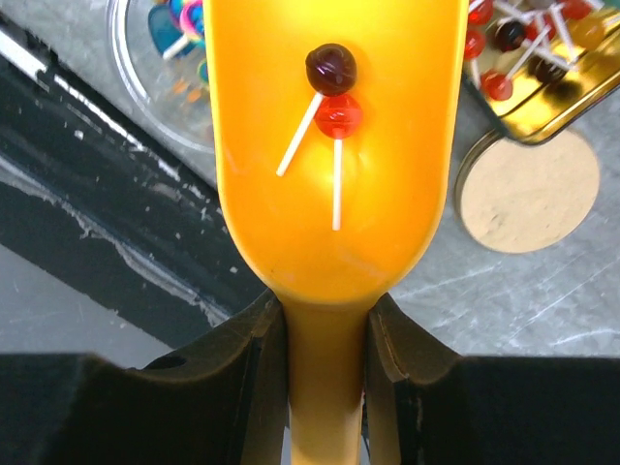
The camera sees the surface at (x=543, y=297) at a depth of 28.7 cm.
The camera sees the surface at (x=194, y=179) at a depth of 25.6 cm.
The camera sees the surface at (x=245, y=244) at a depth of 11.3 cm.
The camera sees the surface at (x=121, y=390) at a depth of 4.0 cm.
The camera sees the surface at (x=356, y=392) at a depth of 12.4 cm.
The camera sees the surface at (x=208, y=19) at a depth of 9.7 cm.
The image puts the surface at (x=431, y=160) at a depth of 10.2 cm.
